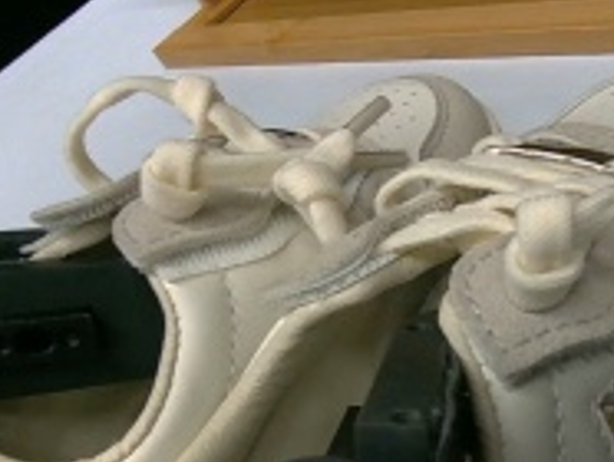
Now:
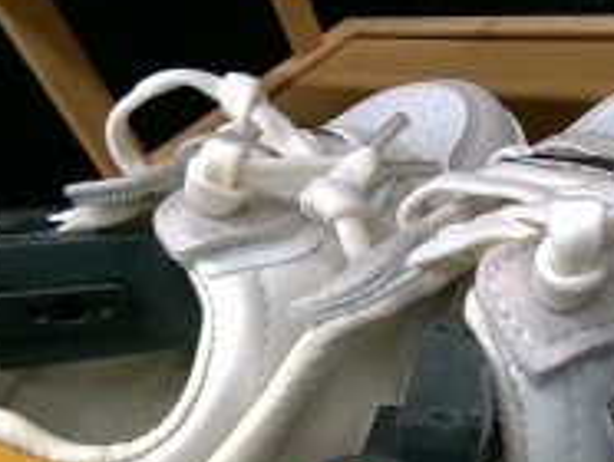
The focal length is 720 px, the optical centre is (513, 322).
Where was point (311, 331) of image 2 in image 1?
moved
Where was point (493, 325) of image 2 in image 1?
moved
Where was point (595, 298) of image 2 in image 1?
moved
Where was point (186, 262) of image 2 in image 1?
moved
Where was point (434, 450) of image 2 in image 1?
on the gripper
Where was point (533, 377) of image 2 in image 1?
moved
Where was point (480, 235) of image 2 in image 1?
moved
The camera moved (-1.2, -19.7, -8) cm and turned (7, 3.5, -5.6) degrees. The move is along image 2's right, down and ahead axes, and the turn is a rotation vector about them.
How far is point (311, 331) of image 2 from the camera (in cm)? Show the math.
Same point in image 1: it moved, so can't triangulate
Estimated depth ≈ 9.8 cm
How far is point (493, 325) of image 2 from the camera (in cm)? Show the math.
Same point in image 1: it moved, so can't triangulate
Estimated depth ≈ 8.9 cm
